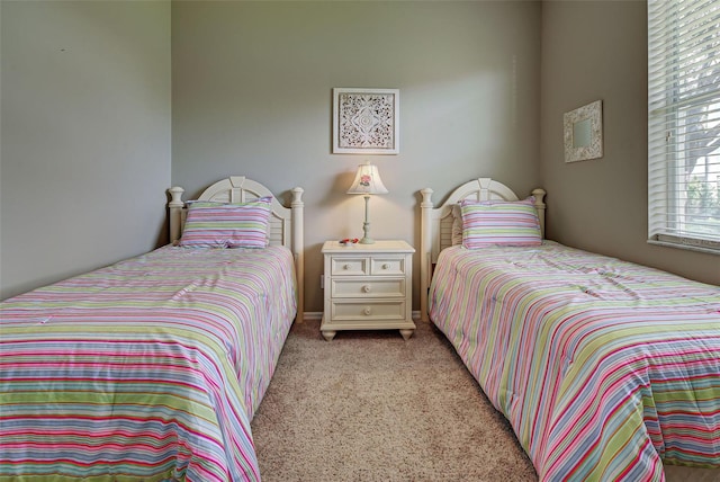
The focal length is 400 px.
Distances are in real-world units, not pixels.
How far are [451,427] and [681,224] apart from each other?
151 centimetres

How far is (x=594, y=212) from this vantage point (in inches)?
100

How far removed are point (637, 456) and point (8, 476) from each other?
1511 millimetres

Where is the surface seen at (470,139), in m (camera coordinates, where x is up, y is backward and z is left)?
(0.80, -3.12, -0.87)

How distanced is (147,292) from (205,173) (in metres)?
1.78

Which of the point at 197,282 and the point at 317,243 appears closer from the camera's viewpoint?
the point at 197,282

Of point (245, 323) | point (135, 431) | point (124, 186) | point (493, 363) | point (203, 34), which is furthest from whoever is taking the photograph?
point (203, 34)

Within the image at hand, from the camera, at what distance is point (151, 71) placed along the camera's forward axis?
273 cm

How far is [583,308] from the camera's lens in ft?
4.21

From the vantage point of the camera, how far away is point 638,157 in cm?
216

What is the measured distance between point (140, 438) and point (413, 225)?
244 cm

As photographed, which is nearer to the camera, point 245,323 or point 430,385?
point 245,323

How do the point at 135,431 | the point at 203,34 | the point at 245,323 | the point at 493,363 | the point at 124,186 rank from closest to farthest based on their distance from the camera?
the point at 135,431 → the point at 245,323 → the point at 493,363 → the point at 124,186 → the point at 203,34

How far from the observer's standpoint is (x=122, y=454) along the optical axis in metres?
0.98

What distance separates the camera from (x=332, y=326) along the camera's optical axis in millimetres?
2656

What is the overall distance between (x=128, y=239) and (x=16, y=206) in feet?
2.96

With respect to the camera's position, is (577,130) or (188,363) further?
(577,130)

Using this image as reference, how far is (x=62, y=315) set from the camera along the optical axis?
118 centimetres

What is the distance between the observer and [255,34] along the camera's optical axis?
301 cm

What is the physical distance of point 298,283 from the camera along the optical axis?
119 inches

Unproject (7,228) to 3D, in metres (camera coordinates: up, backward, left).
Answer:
(0.05, -1.62, 1.44)

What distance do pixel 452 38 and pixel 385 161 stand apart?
1078 mm

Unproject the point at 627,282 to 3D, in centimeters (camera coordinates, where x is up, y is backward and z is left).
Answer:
(-17, -163, -110)
